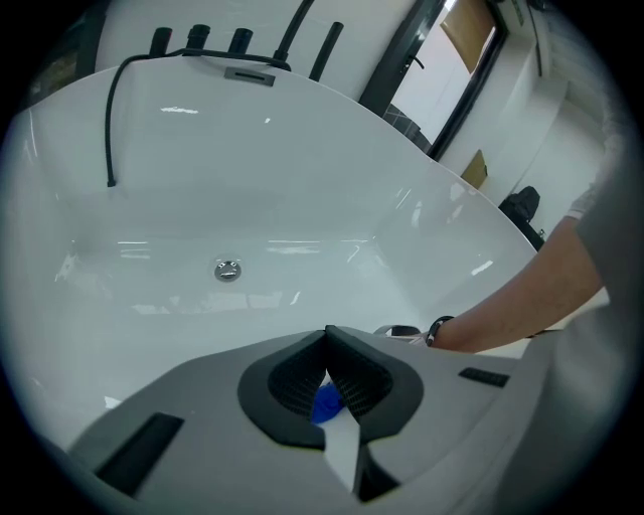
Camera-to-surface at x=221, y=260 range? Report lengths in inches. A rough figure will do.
~13 inches
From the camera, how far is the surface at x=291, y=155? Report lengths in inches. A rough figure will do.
~13 inches
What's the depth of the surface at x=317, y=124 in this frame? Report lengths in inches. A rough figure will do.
~11 inches
